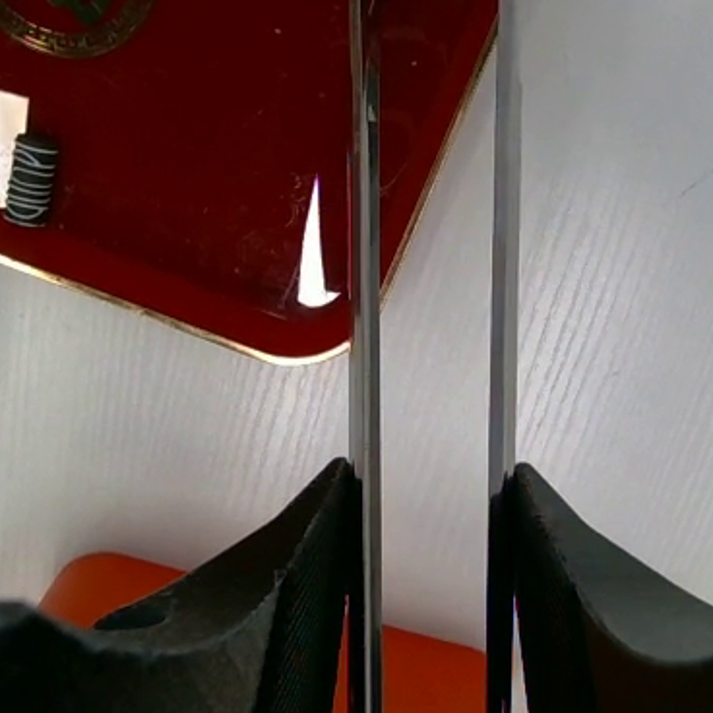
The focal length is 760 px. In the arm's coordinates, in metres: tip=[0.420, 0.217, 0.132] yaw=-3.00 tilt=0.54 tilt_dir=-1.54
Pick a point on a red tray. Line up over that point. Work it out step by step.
Red tray: pixel (185, 76)
Going straight down, the gripper lands at: (415, 326)
Gap right in the image: about -0.067 m
Gap up in the image: about 0.078 m
Image right, in the arm's axes = (cos(yaw), sin(yaw)) = (cos(-3.00), sin(-3.00)) = (-0.990, -0.141)
Image up, in the arm's axes = (-sin(yaw), cos(yaw)) = (0.141, -0.990)
Move = gap right * image right + gap up * image up = -0.067 * (-0.990, -0.141) + 0.078 * (0.141, -0.990) = (0.077, -0.068) m
Target = tip + move = (0.420, 0.217) + (0.077, -0.068) = (0.497, 0.149) m
Length of the move = sqrt(0.077^2 + (-0.068)^2) = 0.103 m
Lined up already (within 0.02 m)? 0.103 >= 0.02, so no
